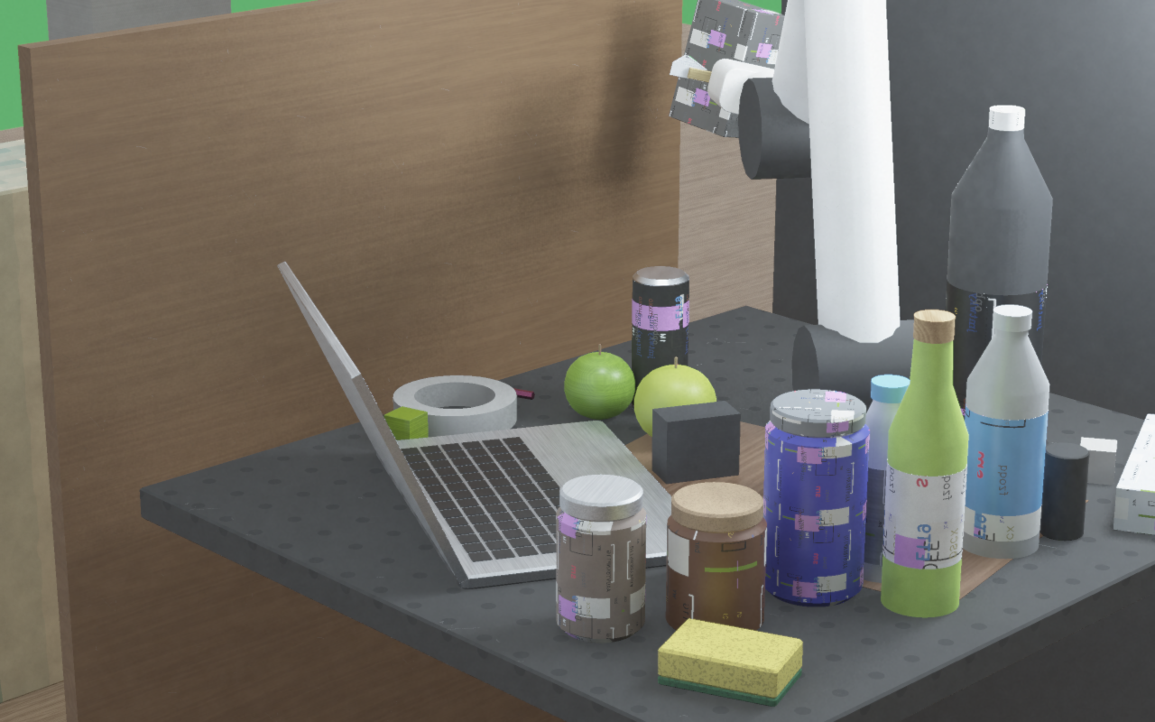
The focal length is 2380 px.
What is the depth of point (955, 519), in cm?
179.5
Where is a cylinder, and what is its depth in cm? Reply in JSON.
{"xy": [1064, 491], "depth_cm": 194.2}
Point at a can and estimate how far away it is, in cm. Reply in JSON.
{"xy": [659, 319], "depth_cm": 220.7}
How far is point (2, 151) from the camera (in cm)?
330.1
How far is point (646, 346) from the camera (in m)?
2.22
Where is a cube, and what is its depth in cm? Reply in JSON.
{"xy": [1101, 459], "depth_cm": 207.2}
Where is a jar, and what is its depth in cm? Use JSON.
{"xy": [600, 559], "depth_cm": 174.2}
